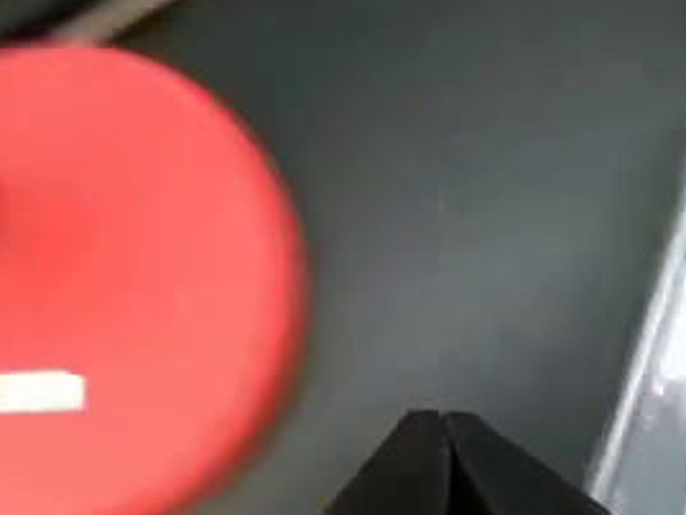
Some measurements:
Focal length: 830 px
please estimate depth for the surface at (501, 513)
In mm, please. ~74 millimetres.
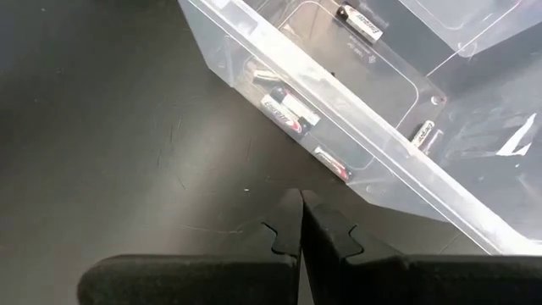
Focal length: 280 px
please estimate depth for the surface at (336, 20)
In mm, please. ~280 millimetres.
